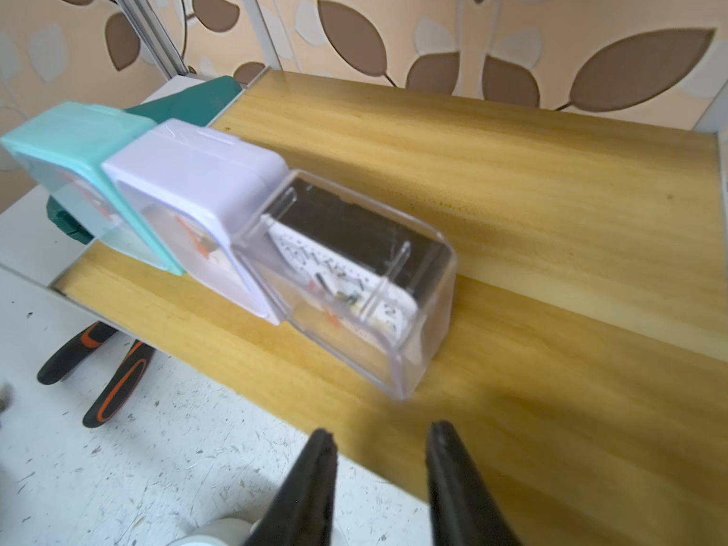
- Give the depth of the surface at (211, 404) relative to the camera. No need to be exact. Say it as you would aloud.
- two hundred ninety-three millimetres
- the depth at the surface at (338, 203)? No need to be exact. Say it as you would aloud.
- ninety-eight millimetres
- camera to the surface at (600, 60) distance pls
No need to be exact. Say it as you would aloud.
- three hundred twenty millimetres
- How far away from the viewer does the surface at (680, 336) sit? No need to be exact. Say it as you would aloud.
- one hundred thirteen millimetres
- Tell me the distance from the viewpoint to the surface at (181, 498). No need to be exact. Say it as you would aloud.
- two hundred fifty-nine millimetres
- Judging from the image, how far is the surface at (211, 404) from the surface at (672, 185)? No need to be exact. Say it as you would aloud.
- three hundred fifty-two millimetres
